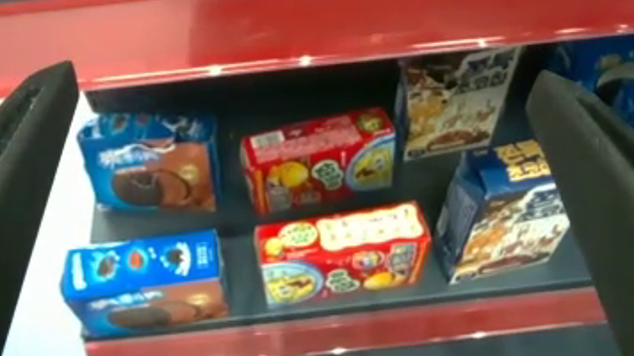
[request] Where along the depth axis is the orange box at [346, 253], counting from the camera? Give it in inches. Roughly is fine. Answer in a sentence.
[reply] In this image, the depth of the orange box at [346, 253] is roughly 19 inches.
